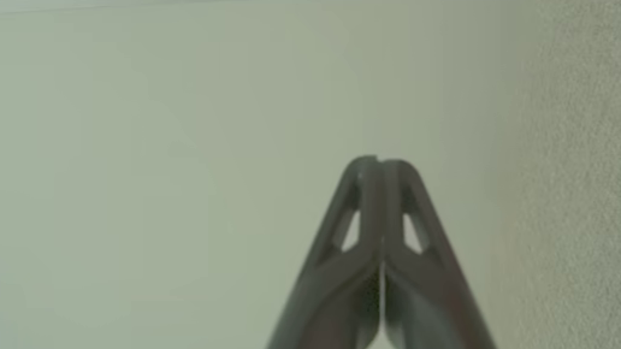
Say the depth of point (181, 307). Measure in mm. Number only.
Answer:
1039
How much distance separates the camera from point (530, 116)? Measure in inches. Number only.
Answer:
14.6
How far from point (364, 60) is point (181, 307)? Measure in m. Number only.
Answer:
0.540
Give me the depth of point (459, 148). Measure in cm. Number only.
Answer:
85.1
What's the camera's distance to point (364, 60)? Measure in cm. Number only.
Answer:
76.7
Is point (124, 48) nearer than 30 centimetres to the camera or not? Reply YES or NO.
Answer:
NO
